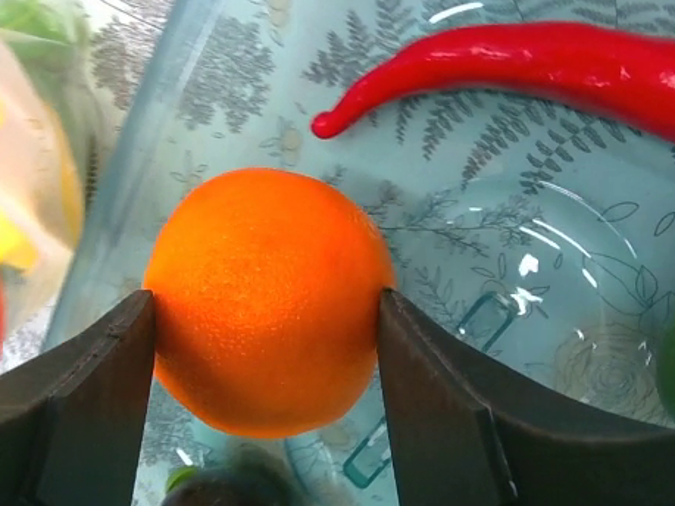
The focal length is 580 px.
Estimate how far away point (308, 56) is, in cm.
24.2
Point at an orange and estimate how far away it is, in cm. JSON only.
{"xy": [268, 274], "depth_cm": 13.5}
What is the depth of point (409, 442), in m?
0.109
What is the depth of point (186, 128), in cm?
28.6
